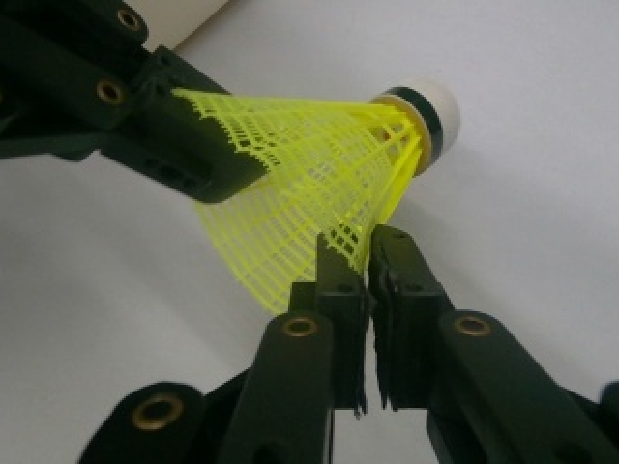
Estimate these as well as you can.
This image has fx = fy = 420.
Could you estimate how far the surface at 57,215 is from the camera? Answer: approximately 19.1 centimetres
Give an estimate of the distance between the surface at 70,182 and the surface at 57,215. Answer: approximately 1.7 centimetres
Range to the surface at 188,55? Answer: approximately 21.7 centimetres
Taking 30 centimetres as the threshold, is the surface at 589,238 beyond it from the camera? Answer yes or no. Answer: no
